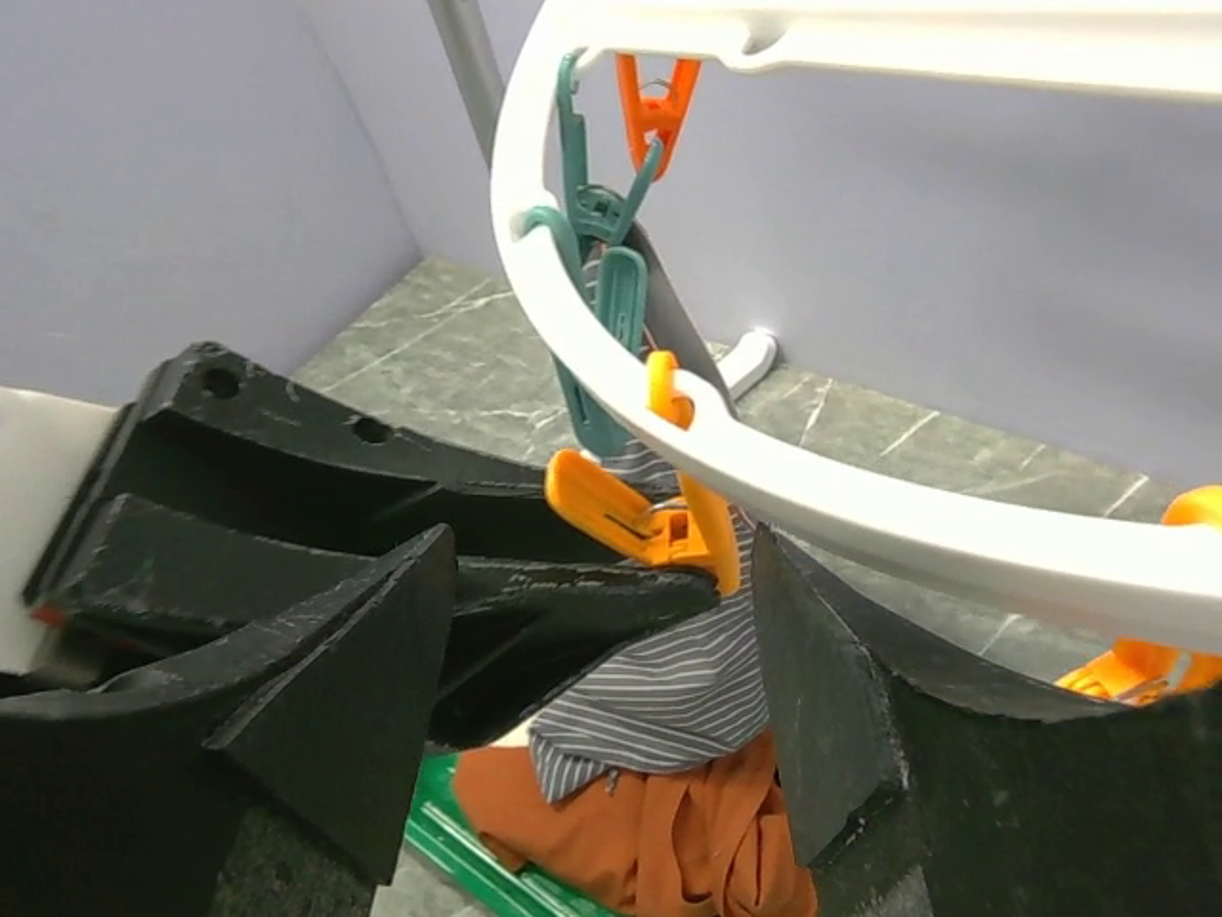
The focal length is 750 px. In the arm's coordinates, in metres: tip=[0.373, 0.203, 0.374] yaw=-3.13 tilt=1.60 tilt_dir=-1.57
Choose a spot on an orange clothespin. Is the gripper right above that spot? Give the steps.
Orange clothespin: at (694, 533)
Going straight down, the gripper lands at: (619, 593)
Error right in the picture ≈ 0.017 m
Error up in the picture ≈ 0.010 m
Picture right, in the arm's axes = (cos(yaw), sin(yaw)) = (cos(-3.13), sin(-3.13)) = (-1.000, -0.012)
Picture up, in the arm's axes = (-sin(yaw), cos(yaw)) = (0.012, -1.000)
Move = error right × picture right + error up × picture up = 0.017 × (-1.000, -0.012) + 0.010 × (0.012, -1.000) = (-0.017, -0.010) m
Target = tip + move = (0.373, 0.203) + (-0.017, -0.010) = (0.356, 0.193) m
Length of the move = √((-0.017)² + (-0.010)²) = 0.01972 m
Lined up (within 0.02 m)? 0.01972 < 0.02, so yes
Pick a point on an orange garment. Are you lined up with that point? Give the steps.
Orange garment: at (659, 845)
Going straight down, the gripper lands at: (619, 593)
Error right in the picture ≈ -0.051 m (measured parallel to the ground, though from here the point appears right of the landing spot)
Error up in the picture ≈ 0.025 m (measured parallel to the ground, though from here the point appears below the landing spot)
Picture right, in the arm's axes = (cos(yaw), sin(yaw)) = (cos(-3.13), sin(-3.13)) = (-1.000, -0.012)
Picture up, in the arm's axes = (-sin(yaw), cos(yaw)) = (0.012, -1.000)
Move = error right × picture right + error up × picture up = -0.051 × (-1.000, -0.012) + 0.025 × (0.012, -1.000) = (0.051, -0.024) m
Target = tip + move = (0.373, 0.203) + (0.051, -0.024) = (0.424, 0.179) m
Length of the move = √(0.051² + (-0.024)²) = 0.056 m
Lined up (within 0.02 m)? 0.056 ≥ 0.02, so no
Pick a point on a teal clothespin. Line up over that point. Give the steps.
Teal clothespin: at (621, 287)
Going straight down, the gripper lands at: (619, 593)
Error right in the picture ≈ 0.004 m
Error up in the picture ≈ 0.081 m
Picture right, in the arm's axes = (cos(yaw), sin(yaw)) = (cos(-3.13), sin(-3.13)) = (-1.000, -0.012)
Picture up, in the arm's axes = (-sin(yaw), cos(yaw)) = (0.012, -1.000)
Move = error right × picture right + error up × picture up = 0.004 × (-1.000, -0.012) + 0.081 × (0.012, -1.000) = (-0.003, -0.081) m
Target = tip + move = (0.373, 0.203) + (-0.003, -0.081) = (0.370, 0.122) m
Length of the move = √((-0.003)² + (-0.081)²) = 0.081 m
Lined up before moving (within 0.02 m)? 0.081 ≥ 0.02, so no
